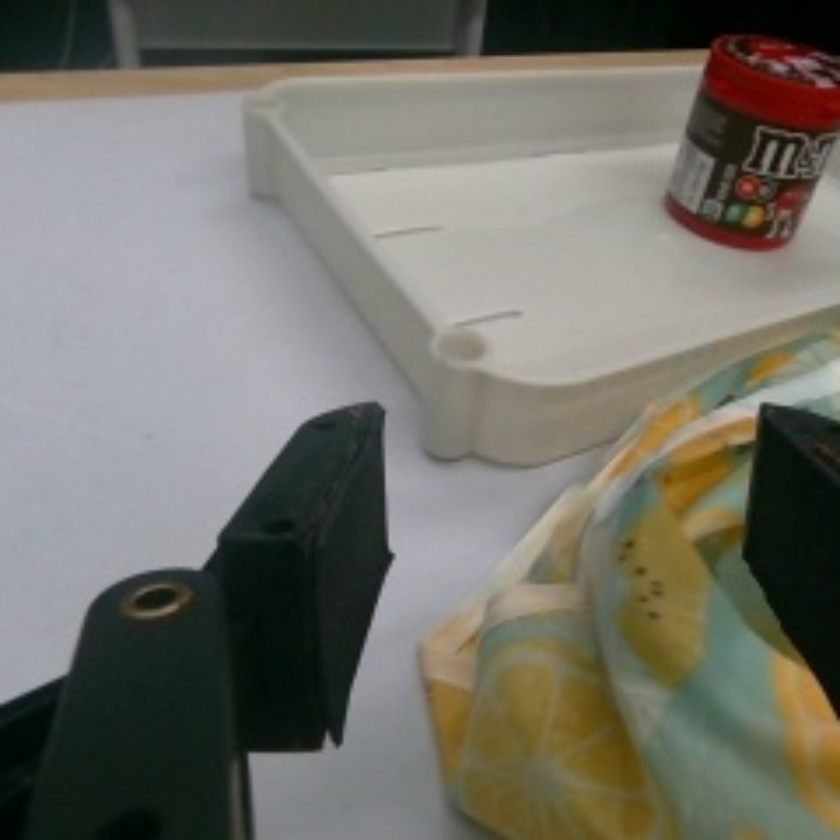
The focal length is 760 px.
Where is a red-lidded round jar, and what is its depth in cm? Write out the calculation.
Position in the image: (778, 92)
Opposite edges: (691, 120), (824, 164)
Size in the image = sqrt((824 - 691)**2 + (164 - 120)**2) = 140 px
True size ~ 6.0 cm
Distance = focal length * true size / size in the image = 760 * 6.0 / 140 = 32.6 cm
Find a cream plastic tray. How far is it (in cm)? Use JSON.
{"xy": [467, 183], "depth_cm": 35.4}
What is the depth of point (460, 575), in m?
0.20
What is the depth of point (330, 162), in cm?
34.1
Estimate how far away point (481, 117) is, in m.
0.37
